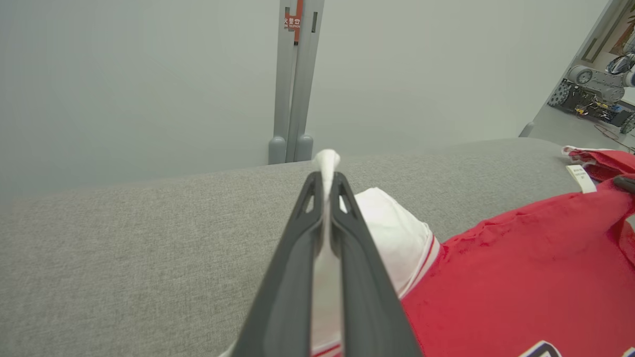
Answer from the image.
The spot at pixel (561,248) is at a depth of 23.7 cm.
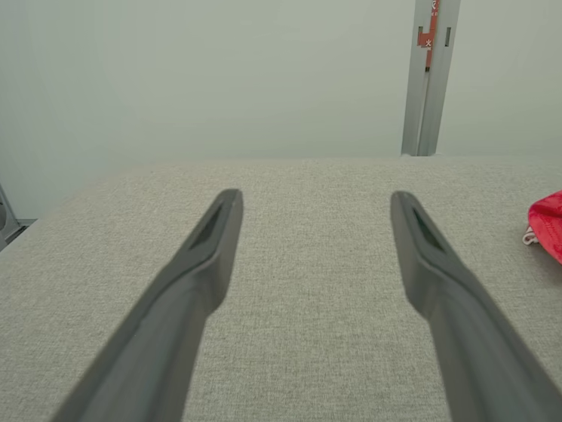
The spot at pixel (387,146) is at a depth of 78.2 cm.
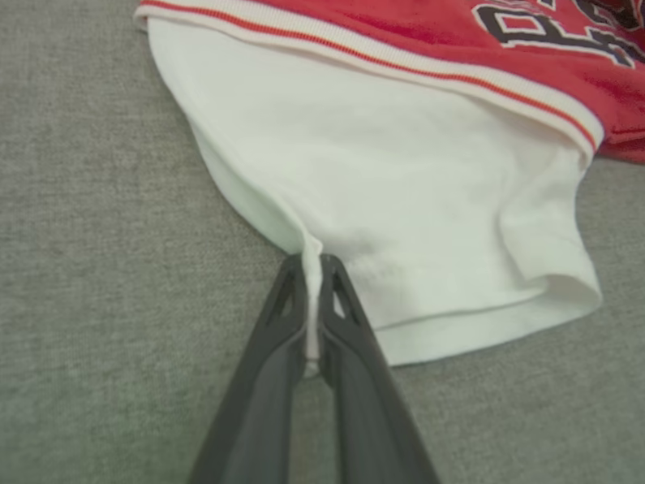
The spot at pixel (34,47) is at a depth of 11.3 cm.
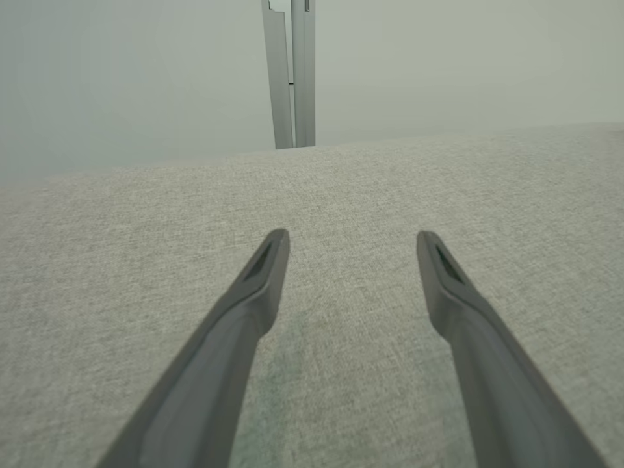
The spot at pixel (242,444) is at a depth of 9.0 cm.
